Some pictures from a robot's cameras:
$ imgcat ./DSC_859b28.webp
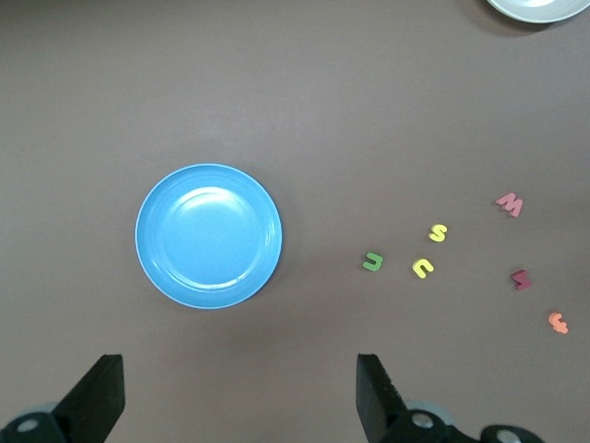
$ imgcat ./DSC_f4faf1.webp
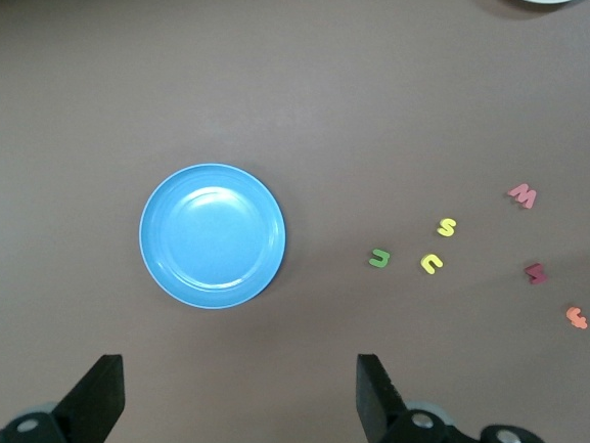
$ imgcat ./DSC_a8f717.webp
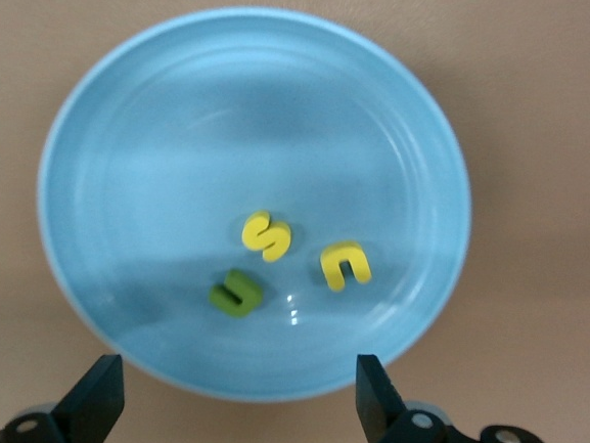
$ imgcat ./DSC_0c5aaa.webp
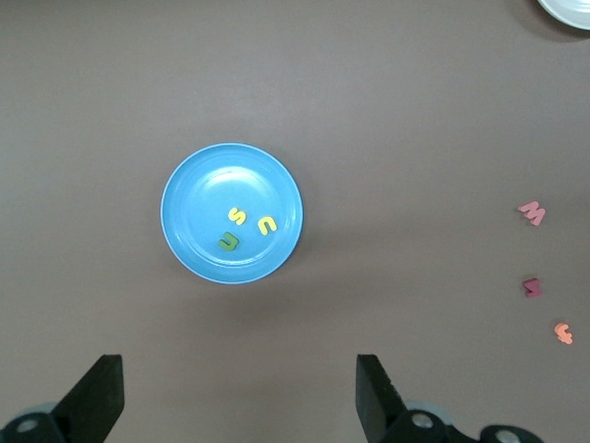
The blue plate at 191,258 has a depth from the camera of 0.570 m.
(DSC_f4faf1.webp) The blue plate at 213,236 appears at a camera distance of 0.553 m.
